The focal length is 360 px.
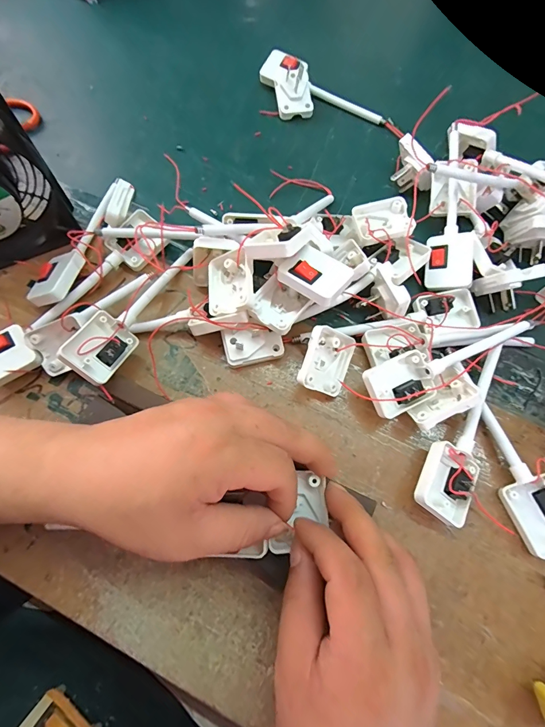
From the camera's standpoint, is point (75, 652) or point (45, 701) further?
point (75, 652)

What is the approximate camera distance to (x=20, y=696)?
202 millimetres

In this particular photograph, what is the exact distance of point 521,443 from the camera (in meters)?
0.272

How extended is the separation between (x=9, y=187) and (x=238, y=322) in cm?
20.7

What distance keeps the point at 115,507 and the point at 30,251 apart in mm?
277

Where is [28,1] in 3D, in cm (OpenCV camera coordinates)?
(-34.5, -51.1, 50.3)

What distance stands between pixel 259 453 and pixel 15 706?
0.650ft

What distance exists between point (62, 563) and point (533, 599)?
0.318 m

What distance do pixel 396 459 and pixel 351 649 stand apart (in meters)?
0.136

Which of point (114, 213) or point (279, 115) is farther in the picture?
point (279, 115)

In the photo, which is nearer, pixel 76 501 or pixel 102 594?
pixel 76 501

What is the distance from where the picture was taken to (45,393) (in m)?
0.282

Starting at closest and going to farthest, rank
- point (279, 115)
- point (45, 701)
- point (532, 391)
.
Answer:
point (45, 701) → point (532, 391) → point (279, 115)

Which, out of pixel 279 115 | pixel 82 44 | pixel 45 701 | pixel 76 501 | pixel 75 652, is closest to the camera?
pixel 76 501

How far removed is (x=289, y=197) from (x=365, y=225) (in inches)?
3.76

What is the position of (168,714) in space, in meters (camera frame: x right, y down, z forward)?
(-0.074, 0.251, 0.255)

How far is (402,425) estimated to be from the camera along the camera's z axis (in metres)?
0.276

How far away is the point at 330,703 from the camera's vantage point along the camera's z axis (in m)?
0.153

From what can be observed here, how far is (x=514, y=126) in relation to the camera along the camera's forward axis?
0.380m

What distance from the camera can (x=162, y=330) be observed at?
0.976 ft

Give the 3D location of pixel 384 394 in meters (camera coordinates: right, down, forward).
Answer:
(0.080, 0.022, 0.254)

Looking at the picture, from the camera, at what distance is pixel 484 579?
0.790 feet

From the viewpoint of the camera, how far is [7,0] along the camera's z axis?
50.4 cm
